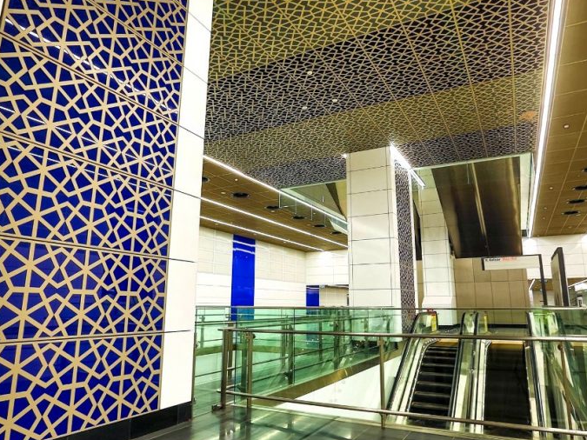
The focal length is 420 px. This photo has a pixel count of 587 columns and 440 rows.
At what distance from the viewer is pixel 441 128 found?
8375mm

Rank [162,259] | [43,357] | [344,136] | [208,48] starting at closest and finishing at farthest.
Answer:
[43,357], [162,259], [208,48], [344,136]

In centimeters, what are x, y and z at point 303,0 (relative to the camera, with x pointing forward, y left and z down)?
(500, -12, -263)

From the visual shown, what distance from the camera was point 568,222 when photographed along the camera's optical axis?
18.4m

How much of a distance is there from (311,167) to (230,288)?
10.1m

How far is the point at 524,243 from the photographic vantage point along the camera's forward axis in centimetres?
2282

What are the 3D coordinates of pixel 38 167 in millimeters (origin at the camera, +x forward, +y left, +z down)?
(2689, 1616, -334)

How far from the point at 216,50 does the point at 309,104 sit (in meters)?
2.06

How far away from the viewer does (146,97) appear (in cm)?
354

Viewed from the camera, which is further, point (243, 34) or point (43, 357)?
point (243, 34)

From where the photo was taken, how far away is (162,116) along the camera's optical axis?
369 centimetres

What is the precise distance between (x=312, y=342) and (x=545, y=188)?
1031 centimetres

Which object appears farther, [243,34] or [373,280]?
[373,280]

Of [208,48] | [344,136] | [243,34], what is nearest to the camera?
[208,48]

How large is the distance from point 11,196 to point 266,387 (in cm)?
321

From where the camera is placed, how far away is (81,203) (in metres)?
2.95

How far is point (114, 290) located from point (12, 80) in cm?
153

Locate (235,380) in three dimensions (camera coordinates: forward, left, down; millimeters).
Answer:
(4517, 621, 1717)

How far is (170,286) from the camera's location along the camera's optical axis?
11.8 feet

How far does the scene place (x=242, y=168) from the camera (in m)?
11.2

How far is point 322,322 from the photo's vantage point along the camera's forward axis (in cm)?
663

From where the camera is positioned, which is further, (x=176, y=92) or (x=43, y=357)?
(x=176, y=92)

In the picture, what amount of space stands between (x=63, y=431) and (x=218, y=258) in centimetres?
1636
